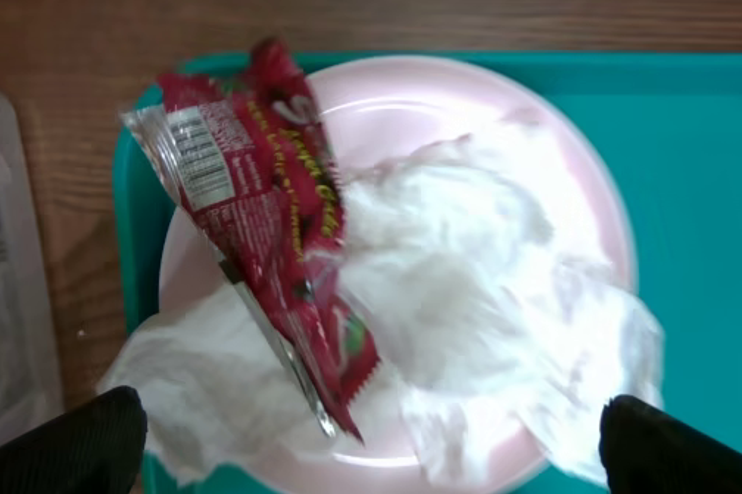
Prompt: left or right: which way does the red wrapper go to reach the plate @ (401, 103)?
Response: right

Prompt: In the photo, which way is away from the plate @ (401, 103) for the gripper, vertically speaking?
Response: down

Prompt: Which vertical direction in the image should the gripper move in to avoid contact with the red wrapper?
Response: down

